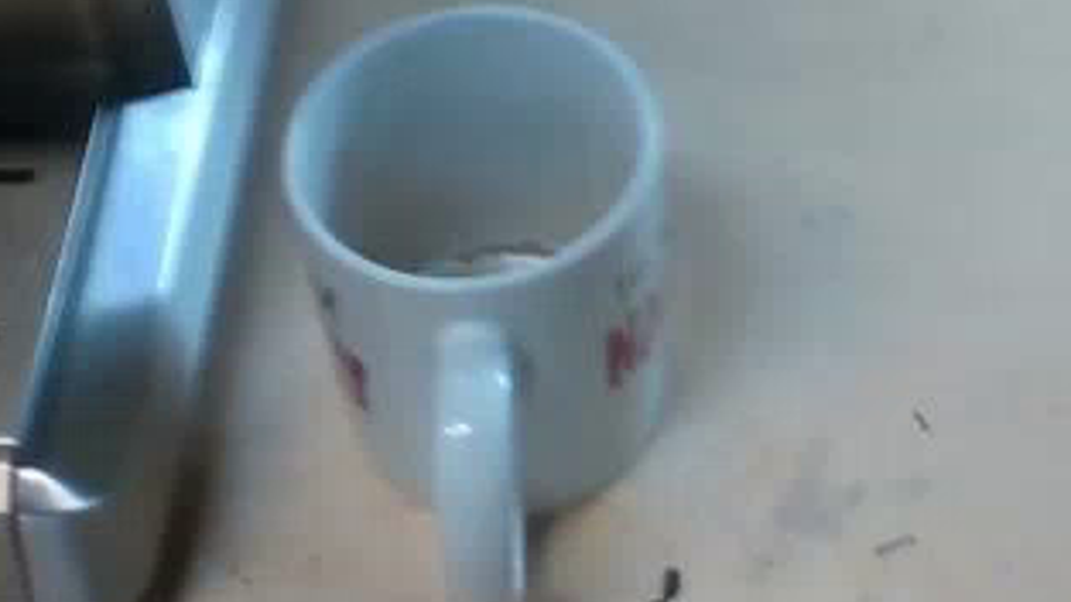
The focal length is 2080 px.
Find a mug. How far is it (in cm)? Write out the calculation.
Position in the image: (473, 169)
Edges: (432, 15), (574, 508)
Apparent span = √((574 - 432)² + (508 - 15)²) = 513 px
Actual span ≈ 12.2 cm
Depth = focal length · actual span / apparent span = 2080 · 12.2 / 513 = 49.5 cm
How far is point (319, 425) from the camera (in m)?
0.531
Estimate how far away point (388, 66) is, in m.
0.475
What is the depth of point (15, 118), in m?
0.517
